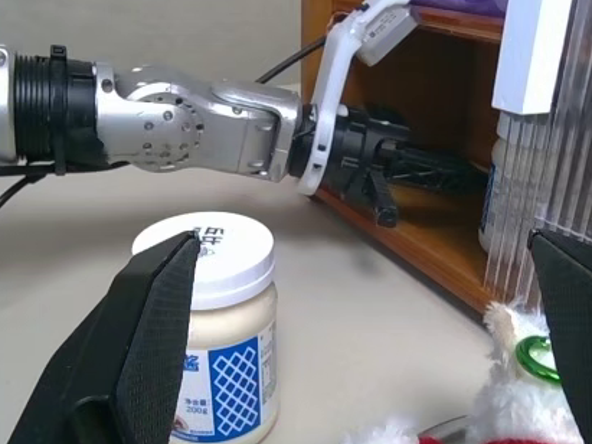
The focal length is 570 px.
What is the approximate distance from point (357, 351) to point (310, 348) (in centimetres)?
2.7

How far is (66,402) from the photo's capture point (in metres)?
0.067

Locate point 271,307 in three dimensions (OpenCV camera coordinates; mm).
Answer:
(-10, 36, 237)

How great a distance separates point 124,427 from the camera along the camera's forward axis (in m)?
0.070

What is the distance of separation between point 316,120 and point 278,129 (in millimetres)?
23

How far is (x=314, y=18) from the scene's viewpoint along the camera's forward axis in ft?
1.341

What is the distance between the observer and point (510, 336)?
18.4cm

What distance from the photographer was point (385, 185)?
34.1 centimetres

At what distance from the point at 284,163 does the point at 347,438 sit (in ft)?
0.606

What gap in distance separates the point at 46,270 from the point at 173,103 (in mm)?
159

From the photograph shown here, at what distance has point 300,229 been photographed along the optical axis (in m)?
0.442

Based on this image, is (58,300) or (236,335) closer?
(236,335)

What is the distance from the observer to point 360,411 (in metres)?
0.283

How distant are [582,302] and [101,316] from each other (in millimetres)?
71

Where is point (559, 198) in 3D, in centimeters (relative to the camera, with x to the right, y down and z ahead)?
(12.5, -1.1, 26.5)

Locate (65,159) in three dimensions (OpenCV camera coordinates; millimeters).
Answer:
(-122, -33, 306)

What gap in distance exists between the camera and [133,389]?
0.074 meters

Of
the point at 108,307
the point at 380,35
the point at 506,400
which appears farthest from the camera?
the point at 380,35

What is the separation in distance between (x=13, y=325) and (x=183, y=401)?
15.7cm

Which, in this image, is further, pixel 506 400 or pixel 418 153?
pixel 418 153

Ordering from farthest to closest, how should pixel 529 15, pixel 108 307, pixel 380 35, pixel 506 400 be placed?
1. pixel 380 35
2. pixel 529 15
3. pixel 506 400
4. pixel 108 307

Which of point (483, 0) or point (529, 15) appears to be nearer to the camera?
point (529, 15)

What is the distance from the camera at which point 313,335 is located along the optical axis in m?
0.333
